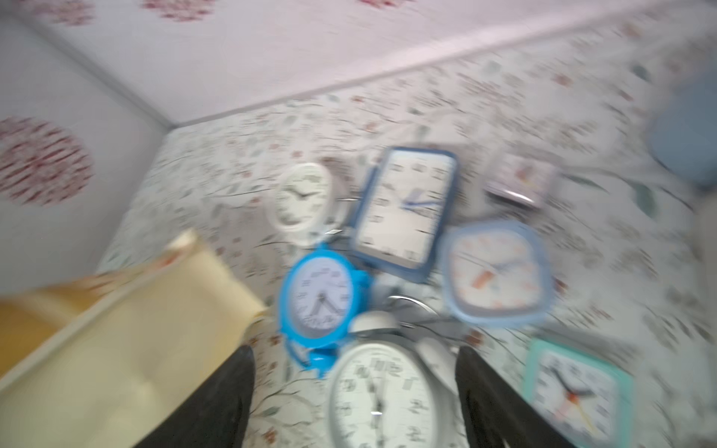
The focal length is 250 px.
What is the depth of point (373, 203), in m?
0.32
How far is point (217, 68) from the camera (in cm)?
56.1
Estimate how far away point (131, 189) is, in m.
0.69
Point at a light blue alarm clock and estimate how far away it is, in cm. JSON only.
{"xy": [325, 288], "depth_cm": 30.6}
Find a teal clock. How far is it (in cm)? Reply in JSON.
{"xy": [576, 389], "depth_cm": 20.8}
